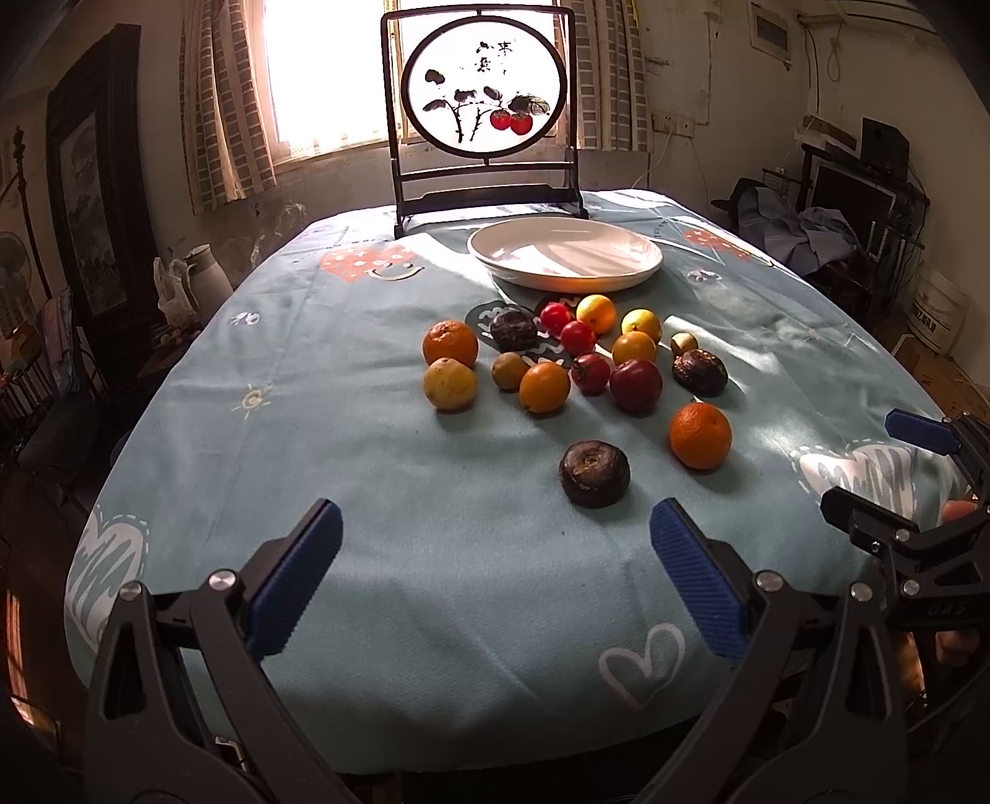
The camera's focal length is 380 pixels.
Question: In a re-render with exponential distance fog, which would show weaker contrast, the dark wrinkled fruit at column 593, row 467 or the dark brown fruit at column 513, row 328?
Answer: the dark brown fruit

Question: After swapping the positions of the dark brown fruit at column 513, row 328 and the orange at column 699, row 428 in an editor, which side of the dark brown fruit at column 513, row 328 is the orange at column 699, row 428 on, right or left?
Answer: left

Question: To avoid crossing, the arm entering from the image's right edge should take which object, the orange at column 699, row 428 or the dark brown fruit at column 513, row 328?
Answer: the orange

